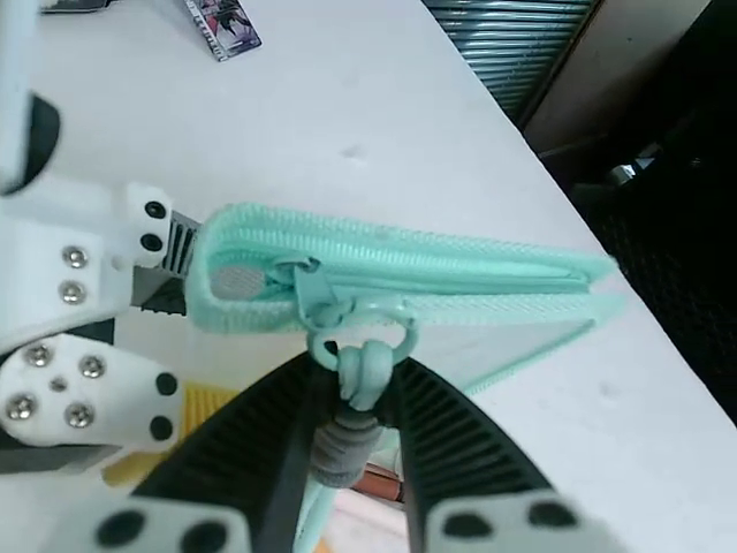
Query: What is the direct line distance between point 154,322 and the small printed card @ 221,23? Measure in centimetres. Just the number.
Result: 26.6
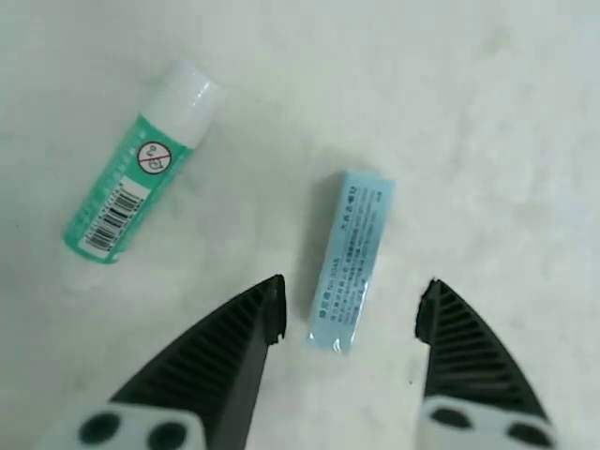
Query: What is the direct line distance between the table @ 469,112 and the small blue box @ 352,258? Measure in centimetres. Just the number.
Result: 6.1
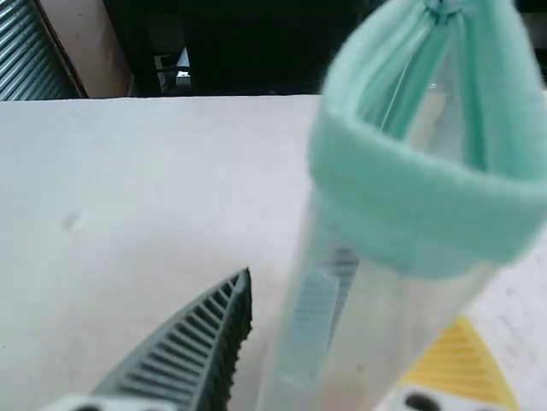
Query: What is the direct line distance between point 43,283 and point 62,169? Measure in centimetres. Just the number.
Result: 12.9
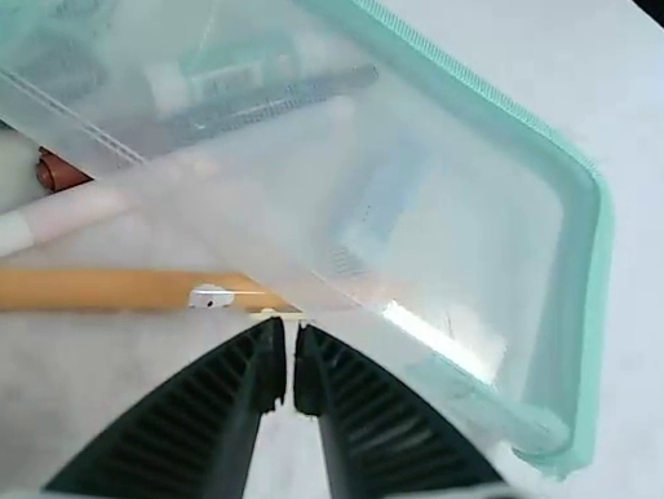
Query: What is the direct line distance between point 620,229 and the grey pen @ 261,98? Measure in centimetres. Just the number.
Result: 17.3
